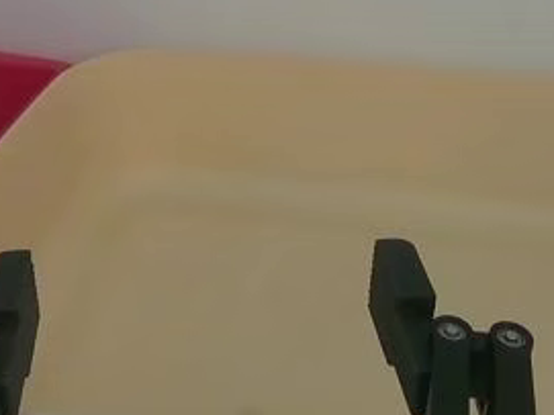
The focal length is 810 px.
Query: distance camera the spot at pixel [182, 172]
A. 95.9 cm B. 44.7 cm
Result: B.
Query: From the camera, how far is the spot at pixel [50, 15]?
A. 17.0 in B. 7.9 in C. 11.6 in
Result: A.
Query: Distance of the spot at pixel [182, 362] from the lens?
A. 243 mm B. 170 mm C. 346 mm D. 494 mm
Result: C.
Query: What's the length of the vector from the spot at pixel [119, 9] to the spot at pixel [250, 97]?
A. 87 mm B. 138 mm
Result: A.
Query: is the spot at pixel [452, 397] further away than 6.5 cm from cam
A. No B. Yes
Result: B.
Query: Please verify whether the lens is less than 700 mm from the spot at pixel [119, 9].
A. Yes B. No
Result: A.
